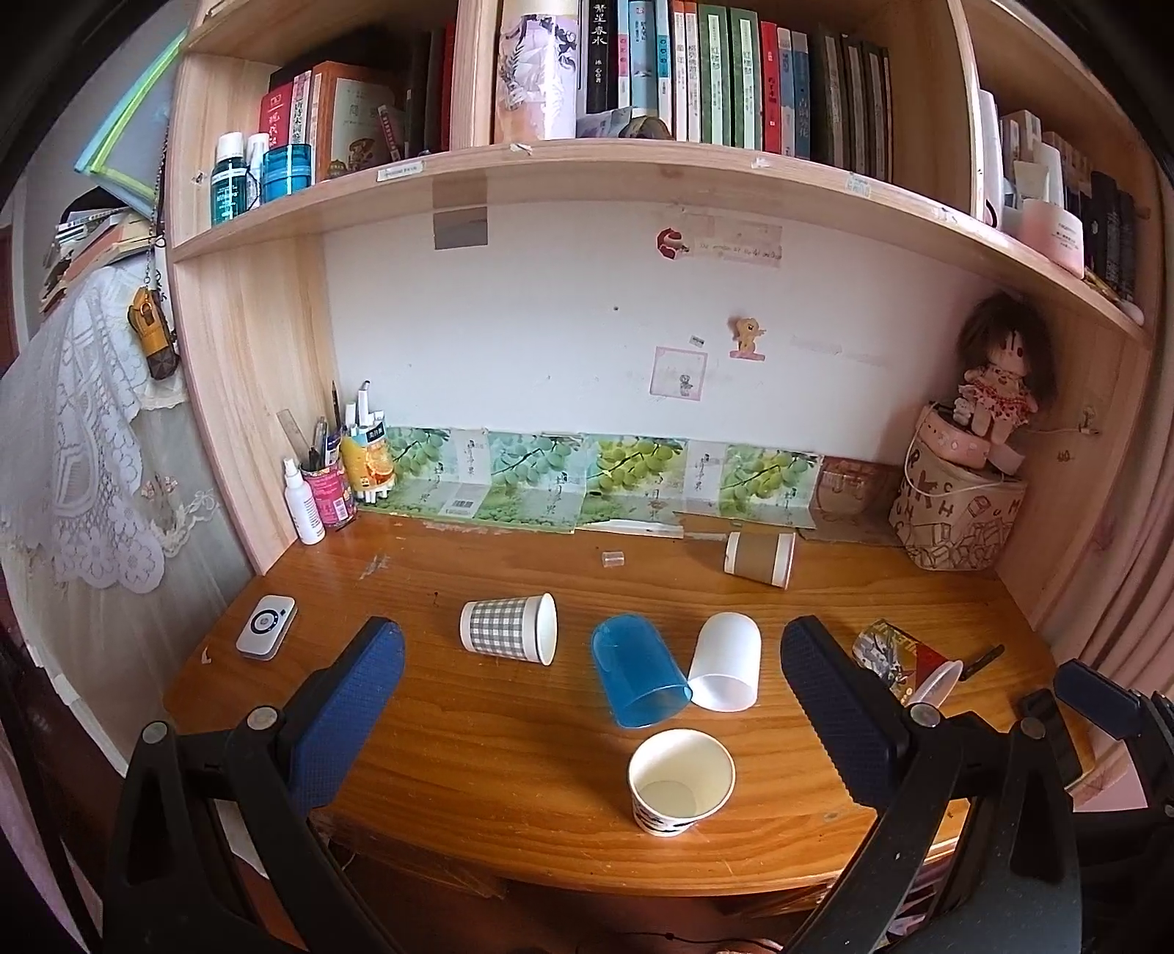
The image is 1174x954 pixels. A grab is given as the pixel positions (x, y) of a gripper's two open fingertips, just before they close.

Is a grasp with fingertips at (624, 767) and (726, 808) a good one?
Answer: Yes

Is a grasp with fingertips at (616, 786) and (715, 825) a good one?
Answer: Yes

